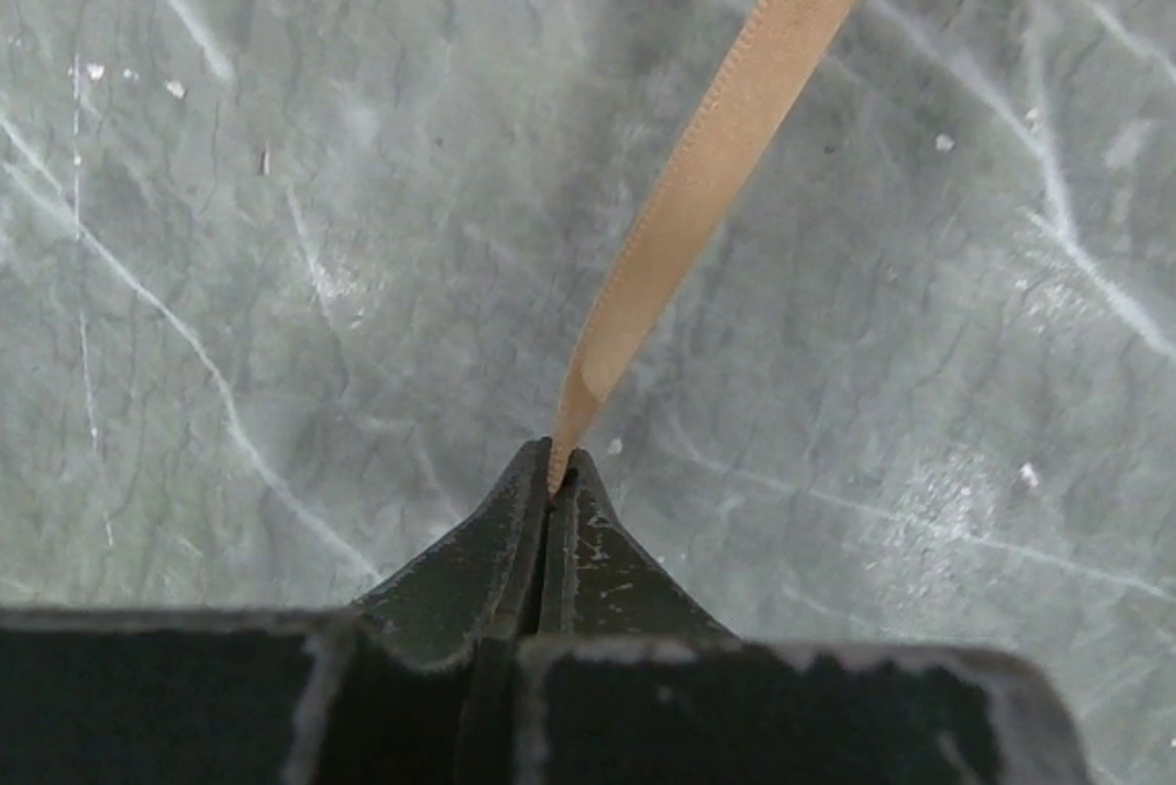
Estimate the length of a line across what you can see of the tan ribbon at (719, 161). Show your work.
Physical size ≈ 1.3 cm
Endpoints: (681, 138), (746, 178)
Size in the image = √((746 − 681)² + (178 − 138)²) = 76 px
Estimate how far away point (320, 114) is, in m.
0.160
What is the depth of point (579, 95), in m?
0.154
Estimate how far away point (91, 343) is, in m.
0.179
